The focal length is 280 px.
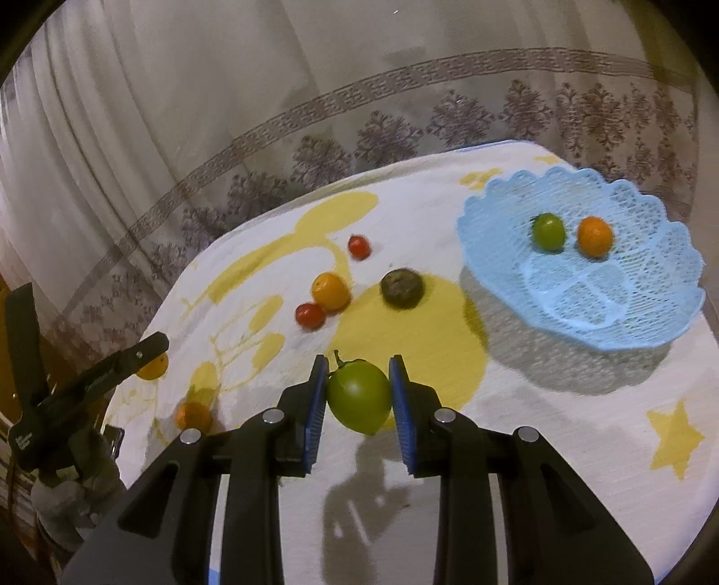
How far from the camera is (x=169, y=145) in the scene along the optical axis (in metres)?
0.46

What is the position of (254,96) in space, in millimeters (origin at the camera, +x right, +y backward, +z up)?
(-204, -419, 392)

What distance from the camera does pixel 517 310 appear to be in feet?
0.41

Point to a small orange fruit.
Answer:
[594, 235]

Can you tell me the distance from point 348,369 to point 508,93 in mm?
592

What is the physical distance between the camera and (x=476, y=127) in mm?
453

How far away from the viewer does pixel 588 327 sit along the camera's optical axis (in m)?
0.15

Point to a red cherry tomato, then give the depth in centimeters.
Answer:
(309, 315), 26.7 centimeters

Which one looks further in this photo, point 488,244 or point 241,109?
point 241,109

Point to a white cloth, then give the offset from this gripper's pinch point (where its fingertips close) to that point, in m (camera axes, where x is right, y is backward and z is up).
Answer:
[562,428], offset (0.124, 0.010, -0.045)

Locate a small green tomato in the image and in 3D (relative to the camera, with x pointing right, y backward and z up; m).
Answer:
(548, 232), at (0.169, -0.197, 0.055)

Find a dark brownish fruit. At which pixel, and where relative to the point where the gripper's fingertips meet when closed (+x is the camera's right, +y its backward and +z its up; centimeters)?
[401,288], offset (3.8, -11.4, 4.2)

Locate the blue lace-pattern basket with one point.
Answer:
(629, 311)

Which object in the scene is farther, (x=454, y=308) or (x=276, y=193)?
(x=276, y=193)

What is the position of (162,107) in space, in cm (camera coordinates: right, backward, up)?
(-43.3, -39.2, 41.7)

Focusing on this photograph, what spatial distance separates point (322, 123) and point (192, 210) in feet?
1.29

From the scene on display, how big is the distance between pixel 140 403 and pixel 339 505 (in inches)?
13.64

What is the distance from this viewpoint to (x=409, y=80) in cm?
40.1

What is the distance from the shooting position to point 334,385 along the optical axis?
11.2 cm

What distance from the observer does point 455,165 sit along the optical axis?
1.234ft

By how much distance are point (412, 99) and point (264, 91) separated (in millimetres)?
290

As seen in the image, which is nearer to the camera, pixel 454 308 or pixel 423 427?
pixel 423 427

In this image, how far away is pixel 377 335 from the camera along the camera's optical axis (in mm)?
241
